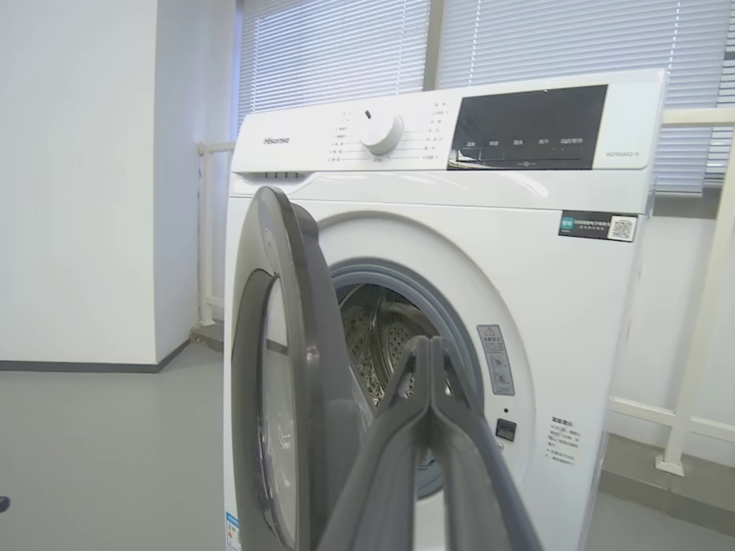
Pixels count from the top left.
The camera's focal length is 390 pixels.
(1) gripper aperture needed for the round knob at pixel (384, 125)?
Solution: Approximately 4.3 centimetres
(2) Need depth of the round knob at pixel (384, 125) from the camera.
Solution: Approximately 42.1 centimetres
